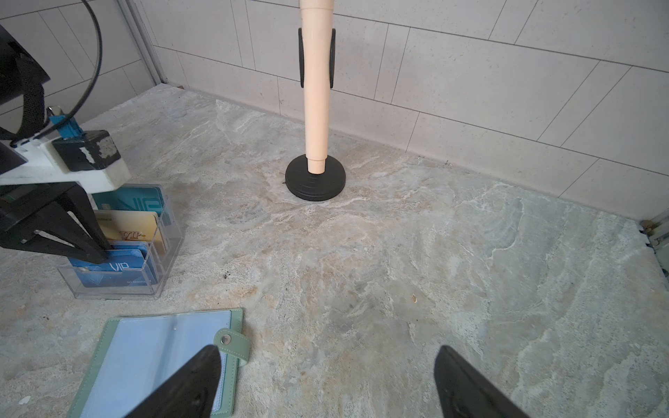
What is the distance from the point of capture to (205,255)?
0.35m

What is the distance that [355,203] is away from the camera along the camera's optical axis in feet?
1.37

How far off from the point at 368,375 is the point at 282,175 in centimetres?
33.8

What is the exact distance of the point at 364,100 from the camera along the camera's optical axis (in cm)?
50.5

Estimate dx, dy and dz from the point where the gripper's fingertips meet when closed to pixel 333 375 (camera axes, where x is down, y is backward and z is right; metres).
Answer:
(0.107, -0.171, 0.014)

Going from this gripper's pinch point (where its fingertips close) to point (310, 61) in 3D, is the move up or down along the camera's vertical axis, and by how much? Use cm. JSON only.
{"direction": "up", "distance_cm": 22.7}

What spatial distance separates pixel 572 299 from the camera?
32.9 cm

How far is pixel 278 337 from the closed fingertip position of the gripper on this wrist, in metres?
0.21

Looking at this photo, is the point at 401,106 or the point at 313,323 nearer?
the point at 313,323

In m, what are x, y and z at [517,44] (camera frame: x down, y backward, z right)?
(-0.257, -0.356, 0.295)

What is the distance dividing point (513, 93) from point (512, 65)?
42mm

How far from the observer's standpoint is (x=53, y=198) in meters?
0.23

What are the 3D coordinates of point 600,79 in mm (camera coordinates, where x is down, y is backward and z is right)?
(-199, -342, 403)

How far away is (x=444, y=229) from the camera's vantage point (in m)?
0.39

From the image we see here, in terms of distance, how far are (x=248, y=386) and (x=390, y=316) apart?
184 mm

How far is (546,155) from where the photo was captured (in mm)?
431

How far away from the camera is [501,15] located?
1.127ft

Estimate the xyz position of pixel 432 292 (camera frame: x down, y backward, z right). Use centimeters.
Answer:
(8.8, -32.6, 15.3)

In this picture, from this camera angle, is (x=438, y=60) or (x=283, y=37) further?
(x=283, y=37)

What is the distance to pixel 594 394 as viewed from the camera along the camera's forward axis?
0.867ft

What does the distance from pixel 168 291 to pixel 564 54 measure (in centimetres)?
64.0

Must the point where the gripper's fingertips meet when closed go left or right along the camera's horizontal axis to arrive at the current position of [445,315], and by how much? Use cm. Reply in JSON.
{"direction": "right", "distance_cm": 16.2}

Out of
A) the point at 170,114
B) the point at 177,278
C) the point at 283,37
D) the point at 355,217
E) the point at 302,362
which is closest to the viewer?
the point at 302,362

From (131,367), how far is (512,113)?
652mm

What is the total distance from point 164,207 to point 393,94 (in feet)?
1.48

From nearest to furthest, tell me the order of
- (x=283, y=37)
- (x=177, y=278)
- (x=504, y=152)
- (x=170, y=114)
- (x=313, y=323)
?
(x=313, y=323)
(x=177, y=278)
(x=504, y=152)
(x=283, y=37)
(x=170, y=114)

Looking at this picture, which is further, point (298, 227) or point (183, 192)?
point (183, 192)
